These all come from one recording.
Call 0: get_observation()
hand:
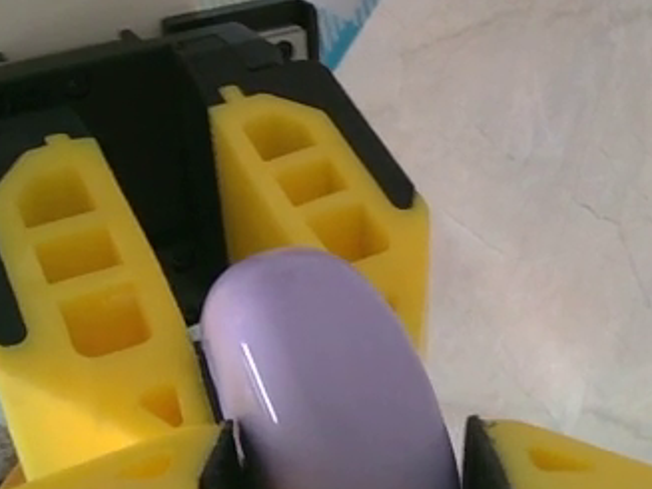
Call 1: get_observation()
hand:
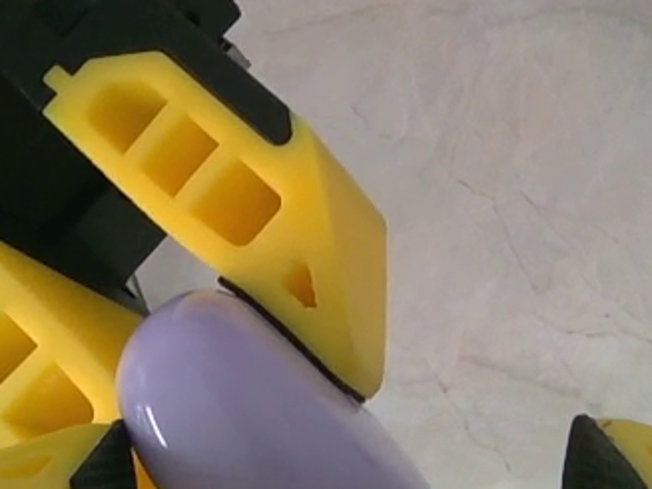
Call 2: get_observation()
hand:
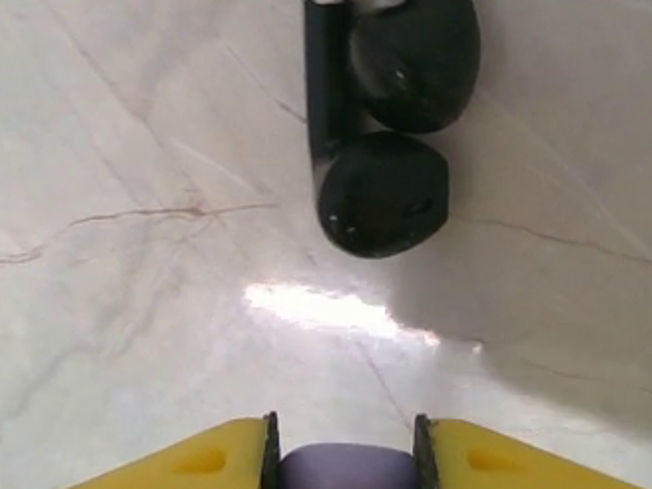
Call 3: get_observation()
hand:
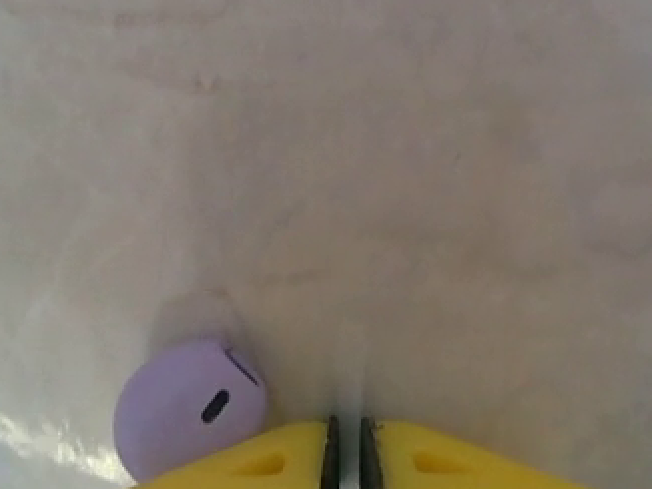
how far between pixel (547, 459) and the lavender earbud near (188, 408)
41 millimetres

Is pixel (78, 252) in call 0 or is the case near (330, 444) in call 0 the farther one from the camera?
pixel (78, 252) in call 0

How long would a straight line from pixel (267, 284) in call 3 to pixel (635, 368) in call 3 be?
40 millimetres

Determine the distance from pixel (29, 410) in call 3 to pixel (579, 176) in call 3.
72 millimetres

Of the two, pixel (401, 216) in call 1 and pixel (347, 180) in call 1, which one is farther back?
pixel (401, 216) in call 1

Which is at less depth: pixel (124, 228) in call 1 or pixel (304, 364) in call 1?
pixel (304, 364) in call 1

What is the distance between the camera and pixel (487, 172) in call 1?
426 millimetres

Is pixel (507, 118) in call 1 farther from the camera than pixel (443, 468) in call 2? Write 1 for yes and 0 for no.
1

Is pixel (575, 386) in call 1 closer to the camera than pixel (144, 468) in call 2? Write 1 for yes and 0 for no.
0

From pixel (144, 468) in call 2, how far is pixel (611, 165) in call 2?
59 millimetres

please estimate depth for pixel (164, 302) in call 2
126 millimetres

